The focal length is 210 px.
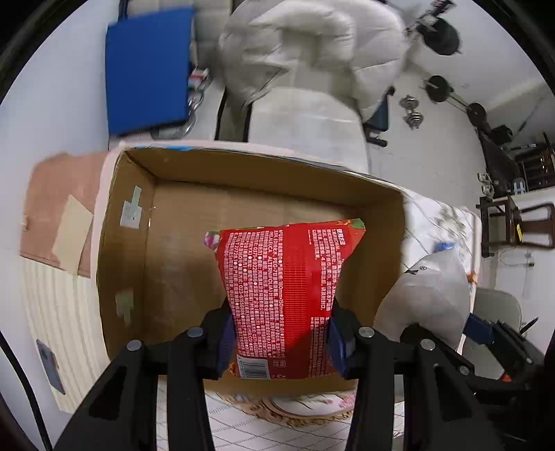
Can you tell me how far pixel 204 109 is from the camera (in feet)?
1.922

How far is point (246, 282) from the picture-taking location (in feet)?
0.299

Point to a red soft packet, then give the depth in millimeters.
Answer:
(288,295), 90 millimeters

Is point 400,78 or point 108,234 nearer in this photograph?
point 108,234

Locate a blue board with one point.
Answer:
(149, 66)

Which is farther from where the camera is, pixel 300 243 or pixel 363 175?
pixel 363 175

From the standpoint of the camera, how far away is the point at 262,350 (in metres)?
0.094

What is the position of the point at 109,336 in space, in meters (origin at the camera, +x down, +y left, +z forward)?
(0.118, 0.198, 0.168)

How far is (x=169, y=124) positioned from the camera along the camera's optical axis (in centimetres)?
55.4

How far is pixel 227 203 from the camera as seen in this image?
0.286 metres

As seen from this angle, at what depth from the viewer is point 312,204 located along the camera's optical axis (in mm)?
303

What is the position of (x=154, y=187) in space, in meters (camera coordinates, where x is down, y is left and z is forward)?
(-0.069, 0.180, 0.266)

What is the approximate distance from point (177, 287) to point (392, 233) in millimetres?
295

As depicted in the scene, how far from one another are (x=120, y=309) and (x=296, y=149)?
0.610 meters

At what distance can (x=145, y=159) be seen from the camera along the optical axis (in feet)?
0.659

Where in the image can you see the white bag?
[427,295]

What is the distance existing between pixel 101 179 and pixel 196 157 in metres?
0.228

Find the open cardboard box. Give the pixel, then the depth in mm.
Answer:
(132, 243), 229 mm

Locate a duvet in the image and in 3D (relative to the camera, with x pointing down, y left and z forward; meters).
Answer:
[312,56], at (-0.558, -0.105, 0.486)

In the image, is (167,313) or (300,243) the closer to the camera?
(300,243)

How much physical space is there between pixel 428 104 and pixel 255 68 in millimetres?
1774

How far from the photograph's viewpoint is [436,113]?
1314 mm
